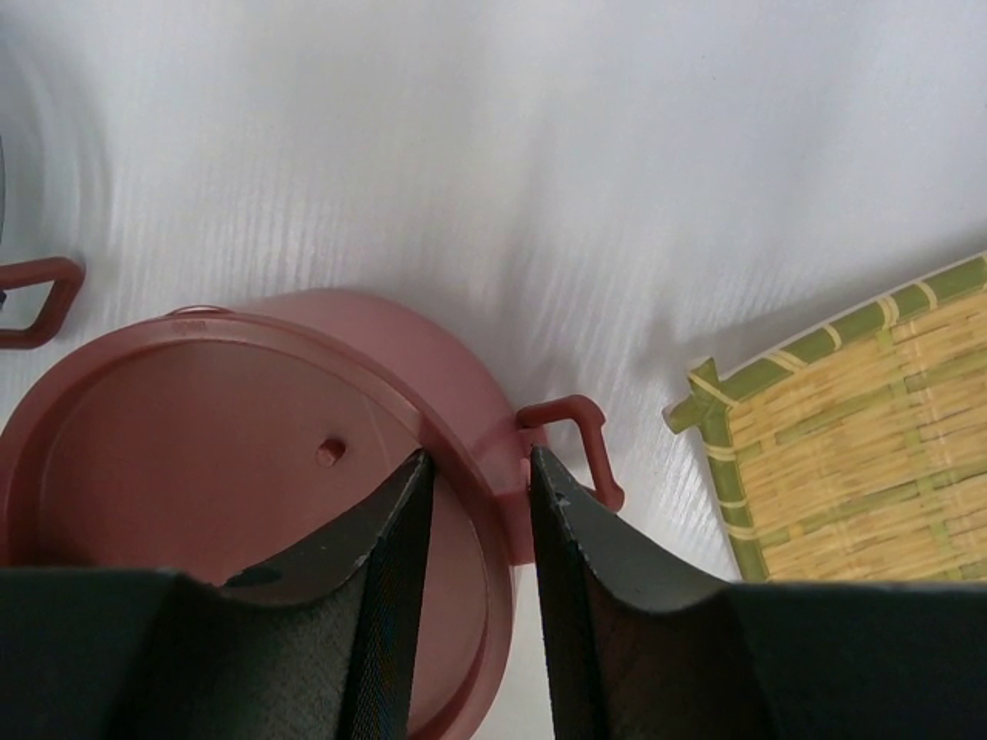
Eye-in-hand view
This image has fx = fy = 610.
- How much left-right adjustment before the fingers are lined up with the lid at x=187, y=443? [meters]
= 0.08 left
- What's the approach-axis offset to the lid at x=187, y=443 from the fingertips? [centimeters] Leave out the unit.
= 1
